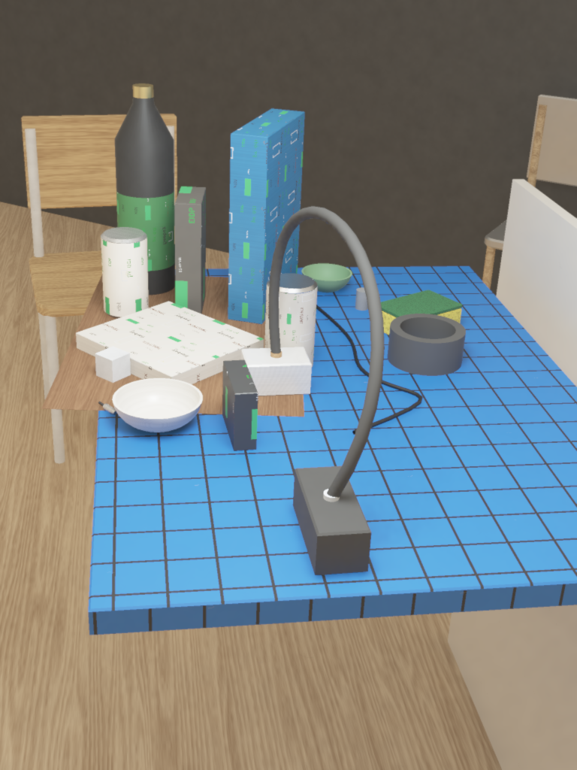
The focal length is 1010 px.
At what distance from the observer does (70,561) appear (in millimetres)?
2352

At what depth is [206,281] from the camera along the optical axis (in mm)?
1636

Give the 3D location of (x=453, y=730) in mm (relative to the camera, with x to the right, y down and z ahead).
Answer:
(315, 660, 1924)

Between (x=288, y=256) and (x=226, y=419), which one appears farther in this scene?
(x=288, y=256)

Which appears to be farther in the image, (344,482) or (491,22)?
(491,22)

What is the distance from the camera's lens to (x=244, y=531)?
1.007 metres

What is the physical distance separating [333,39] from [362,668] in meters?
2.544

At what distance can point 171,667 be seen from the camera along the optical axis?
2047mm

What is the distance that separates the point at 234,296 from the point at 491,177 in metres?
2.436

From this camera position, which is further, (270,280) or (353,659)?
(353,659)

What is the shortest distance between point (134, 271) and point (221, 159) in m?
2.875

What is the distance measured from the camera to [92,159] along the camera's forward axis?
2.802 meters

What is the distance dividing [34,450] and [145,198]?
146.1 cm

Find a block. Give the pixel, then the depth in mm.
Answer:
[113,364], 1282 mm

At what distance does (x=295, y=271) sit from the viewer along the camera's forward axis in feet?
5.352

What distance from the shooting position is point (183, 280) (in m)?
1.470

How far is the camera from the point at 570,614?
1526mm

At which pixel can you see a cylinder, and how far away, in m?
(361, 299), 1.544 m

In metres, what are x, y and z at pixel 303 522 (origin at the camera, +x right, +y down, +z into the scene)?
(0.015, 0.135, 0.989)
